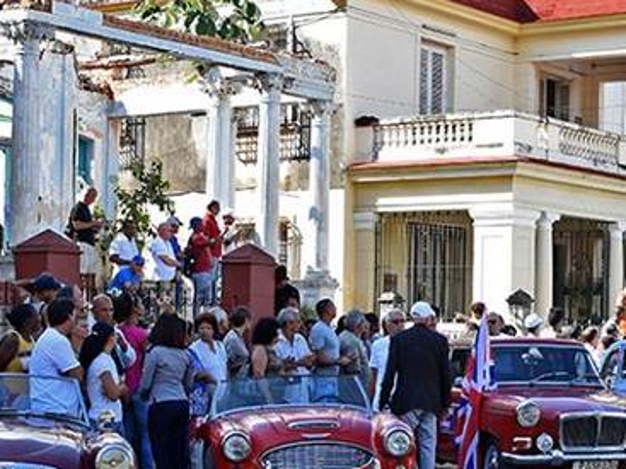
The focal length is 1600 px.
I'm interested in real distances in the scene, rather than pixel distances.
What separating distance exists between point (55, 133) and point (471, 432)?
13.0 metres

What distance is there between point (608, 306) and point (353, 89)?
766cm

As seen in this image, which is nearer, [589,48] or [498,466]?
[498,466]

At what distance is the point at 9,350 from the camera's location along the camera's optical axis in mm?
12440

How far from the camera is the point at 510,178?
1170 inches

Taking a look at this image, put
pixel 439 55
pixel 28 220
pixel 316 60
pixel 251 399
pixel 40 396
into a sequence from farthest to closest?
pixel 439 55 → pixel 316 60 → pixel 28 220 → pixel 251 399 → pixel 40 396

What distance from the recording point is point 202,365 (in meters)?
13.8

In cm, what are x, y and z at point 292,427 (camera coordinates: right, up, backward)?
(-15, -143, -1195)

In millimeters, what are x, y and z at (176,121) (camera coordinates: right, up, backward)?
(-2685, 2226, -32305)

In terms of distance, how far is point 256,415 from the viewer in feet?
40.5

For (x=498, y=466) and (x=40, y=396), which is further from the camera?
(x=498, y=466)

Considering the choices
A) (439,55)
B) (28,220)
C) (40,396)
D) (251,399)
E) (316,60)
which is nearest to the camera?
(40,396)

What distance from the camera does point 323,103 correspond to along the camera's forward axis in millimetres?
25561

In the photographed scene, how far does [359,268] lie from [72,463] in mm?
22265

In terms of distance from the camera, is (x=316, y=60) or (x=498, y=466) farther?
(x=316, y=60)

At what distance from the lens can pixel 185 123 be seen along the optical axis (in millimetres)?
32191

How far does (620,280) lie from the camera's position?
33.9 m

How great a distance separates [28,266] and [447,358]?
21.6ft

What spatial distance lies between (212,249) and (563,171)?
35.0ft

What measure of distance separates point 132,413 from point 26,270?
4998 mm

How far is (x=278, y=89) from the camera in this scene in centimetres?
2453

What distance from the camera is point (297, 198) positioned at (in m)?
31.0

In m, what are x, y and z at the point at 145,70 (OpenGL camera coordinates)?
(-2.91, 2.86, -28.66)
